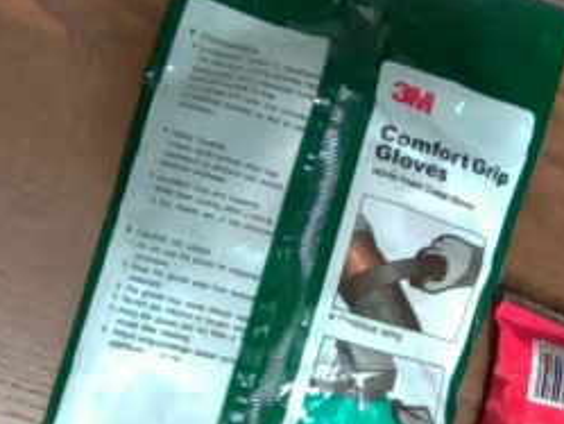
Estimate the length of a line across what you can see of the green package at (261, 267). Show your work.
Actual size ≈ 13.1 cm
Endpoints: (104, 222), (476, 330)
Size in the image = √((476 − 104)² + (330 − 222)²) = 387 px
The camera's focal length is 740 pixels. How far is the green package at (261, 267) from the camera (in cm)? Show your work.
Distance from the camera = focal length × actual size ÷ size in the image = 740 × 13.1 ÷ 387 = 25.0 cm
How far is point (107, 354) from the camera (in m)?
0.231
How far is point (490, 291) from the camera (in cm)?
25.8
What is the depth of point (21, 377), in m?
0.236
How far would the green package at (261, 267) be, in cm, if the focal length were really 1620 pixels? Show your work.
Distance from the camera = focal length × actual size ÷ size in the image = 1620 × 13.1 ÷ 387 = 54.8 cm
